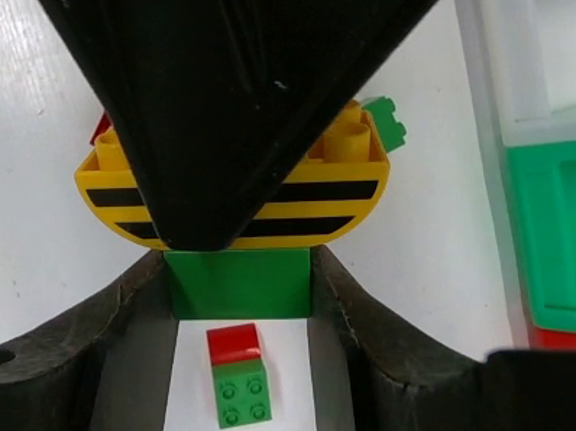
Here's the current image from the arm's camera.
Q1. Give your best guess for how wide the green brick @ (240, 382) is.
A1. 3.1 cm

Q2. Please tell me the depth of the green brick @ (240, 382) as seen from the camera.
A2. 33.2 cm

